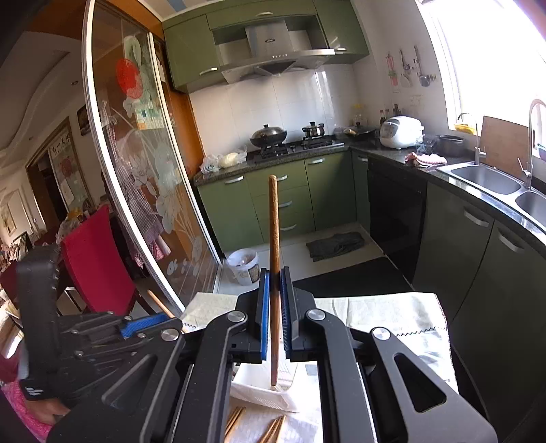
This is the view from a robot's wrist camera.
Measure the straight-line distance from the white plastic utensil basket at (259, 391) to the spot at pixel (129, 217). Measure in m. Leave out the unit. Answer: 0.819
Compared to the spot at pixel (227, 350), how much farther from the lens is the spot at pixel (356, 92) in m? Leave out the unit. Answer: 1.692
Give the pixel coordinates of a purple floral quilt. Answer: not in this picture
